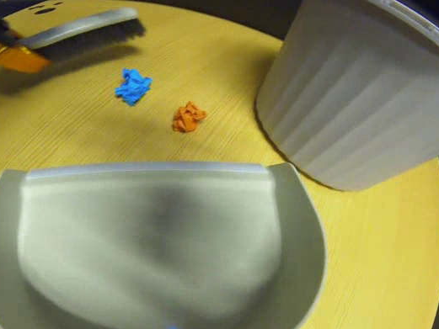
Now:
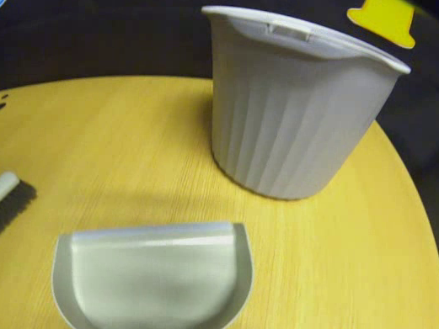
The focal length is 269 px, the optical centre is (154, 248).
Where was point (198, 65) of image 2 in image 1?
[273, 21]
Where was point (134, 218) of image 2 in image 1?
[113, 156]
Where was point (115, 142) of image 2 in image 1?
[139, 64]
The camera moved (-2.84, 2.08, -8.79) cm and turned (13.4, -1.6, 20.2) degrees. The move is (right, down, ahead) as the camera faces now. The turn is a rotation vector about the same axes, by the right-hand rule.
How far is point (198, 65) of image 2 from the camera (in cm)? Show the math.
Same point in image 1: (273, 21)
Lens distortion: too large to triangulate
Depth by eye ≈ 48.0 cm
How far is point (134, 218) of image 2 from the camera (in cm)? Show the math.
Same point in image 1: (113, 156)
Lens distortion: too large to triangulate
Depth by eye ≈ 34.4 cm
